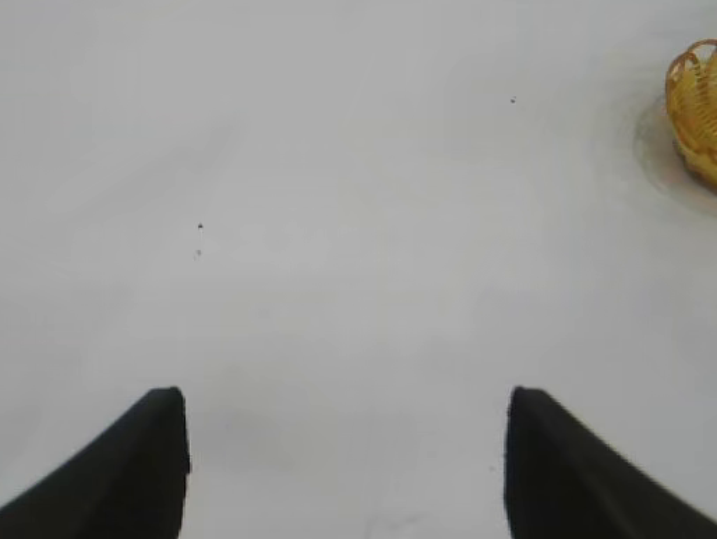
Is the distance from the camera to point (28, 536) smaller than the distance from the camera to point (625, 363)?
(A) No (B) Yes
(B)
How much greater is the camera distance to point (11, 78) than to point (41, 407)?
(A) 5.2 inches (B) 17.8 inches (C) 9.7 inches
(A)
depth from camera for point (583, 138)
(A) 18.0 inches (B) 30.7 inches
(A)
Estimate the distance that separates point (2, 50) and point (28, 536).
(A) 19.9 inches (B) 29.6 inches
(A)
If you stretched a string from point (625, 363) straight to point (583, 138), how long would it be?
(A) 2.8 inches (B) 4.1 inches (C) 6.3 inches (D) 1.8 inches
(C)
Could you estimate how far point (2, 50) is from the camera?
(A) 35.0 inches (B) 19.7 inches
(B)
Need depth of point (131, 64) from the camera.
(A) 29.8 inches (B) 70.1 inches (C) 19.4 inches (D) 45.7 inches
(C)
